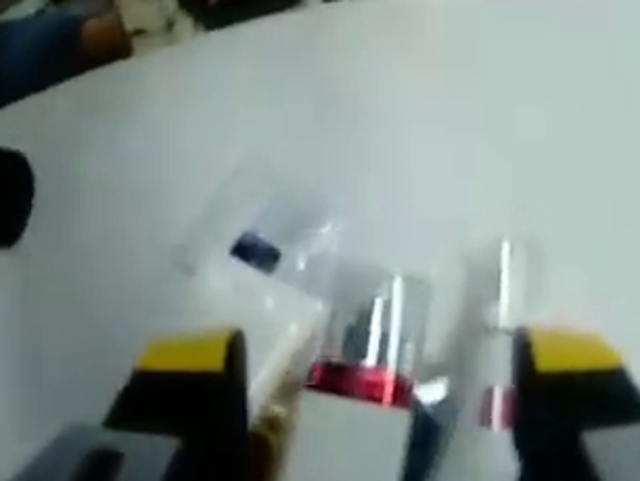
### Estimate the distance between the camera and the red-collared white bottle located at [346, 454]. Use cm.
about 13.2 cm

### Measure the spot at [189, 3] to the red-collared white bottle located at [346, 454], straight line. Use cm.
about 149.5 cm

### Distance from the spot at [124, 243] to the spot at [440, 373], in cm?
about 15.9 cm

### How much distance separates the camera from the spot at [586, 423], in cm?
about 6.8 cm

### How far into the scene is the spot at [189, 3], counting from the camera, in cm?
about 127.5 cm

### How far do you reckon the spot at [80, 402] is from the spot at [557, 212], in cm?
about 25.3 cm

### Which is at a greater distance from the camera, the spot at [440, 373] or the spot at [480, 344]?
the spot at [440, 373]

